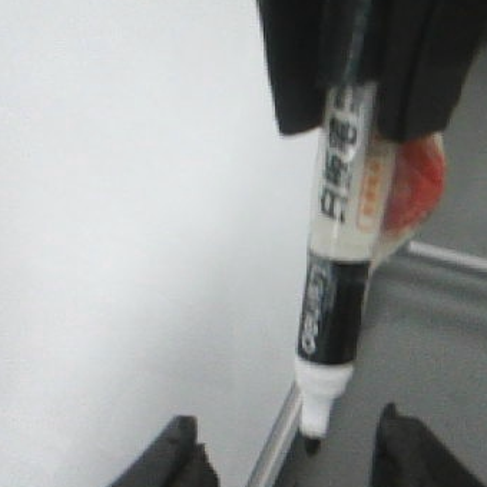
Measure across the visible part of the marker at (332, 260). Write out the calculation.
Physical size: about 1.3 cm
Edges: (307, 257), (370, 265)
Size in the image = sqrt((370 - 307)^2 + (265 - 257)^2) = 64 px
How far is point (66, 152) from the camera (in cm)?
34.0
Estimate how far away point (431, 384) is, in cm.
116.4
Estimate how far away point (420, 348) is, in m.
1.202
